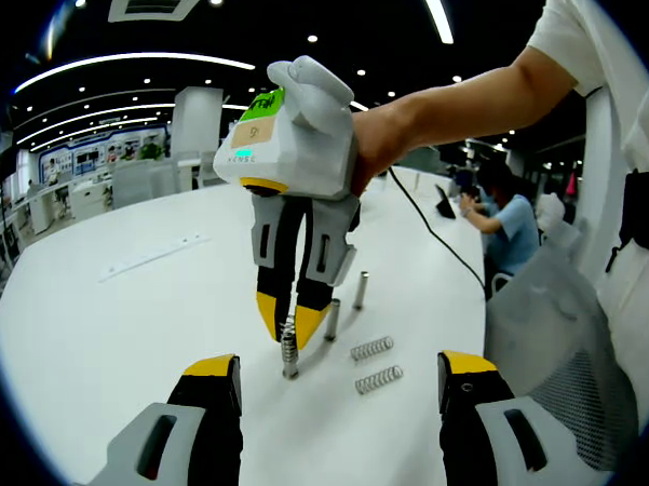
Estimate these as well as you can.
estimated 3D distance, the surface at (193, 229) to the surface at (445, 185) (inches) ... 57.8
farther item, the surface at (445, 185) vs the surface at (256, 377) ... surface at (445, 185)
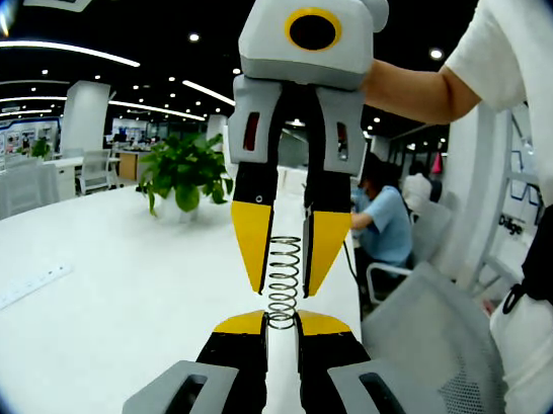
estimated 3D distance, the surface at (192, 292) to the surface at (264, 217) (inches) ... 13.1
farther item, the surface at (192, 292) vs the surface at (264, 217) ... surface at (192, 292)
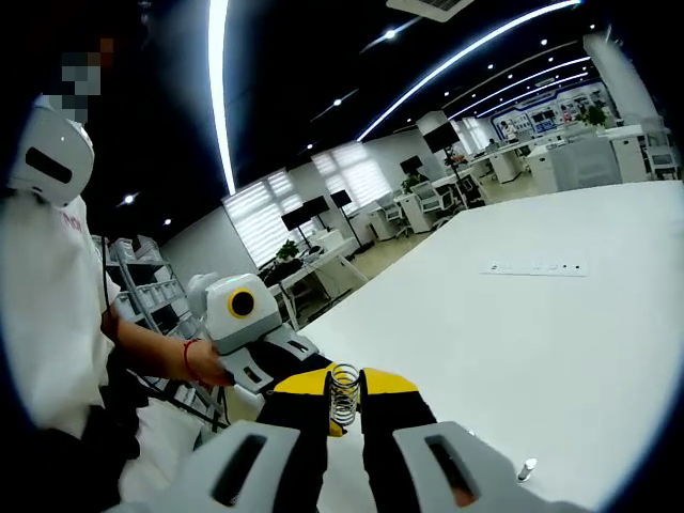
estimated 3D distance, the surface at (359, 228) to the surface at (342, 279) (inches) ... 92.9
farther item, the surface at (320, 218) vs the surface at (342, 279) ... surface at (320, 218)
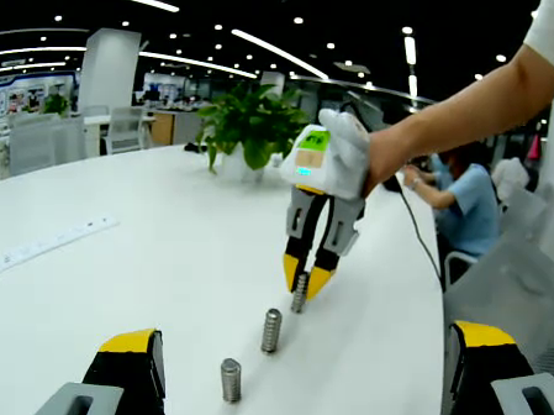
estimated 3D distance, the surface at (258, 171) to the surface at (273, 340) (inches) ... 23.8
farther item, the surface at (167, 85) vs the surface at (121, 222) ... surface at (167, 85)
